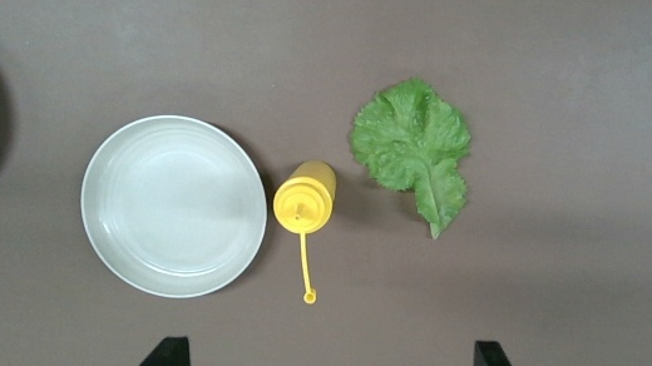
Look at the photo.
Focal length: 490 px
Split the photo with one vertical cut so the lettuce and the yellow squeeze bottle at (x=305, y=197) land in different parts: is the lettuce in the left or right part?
right
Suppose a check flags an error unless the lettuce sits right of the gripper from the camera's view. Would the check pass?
yes
